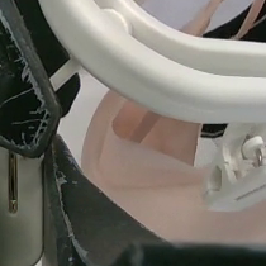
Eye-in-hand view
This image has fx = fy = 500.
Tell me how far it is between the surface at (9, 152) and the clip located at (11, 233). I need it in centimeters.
roughly 1.9 centimeters
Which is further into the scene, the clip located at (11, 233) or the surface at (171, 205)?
Probably the surface at (171, 205).
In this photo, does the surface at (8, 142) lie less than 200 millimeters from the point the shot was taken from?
yes
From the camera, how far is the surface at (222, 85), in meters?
It's 0.114 meters away.
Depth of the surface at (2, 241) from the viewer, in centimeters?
Roughly 11.8 centimeters.
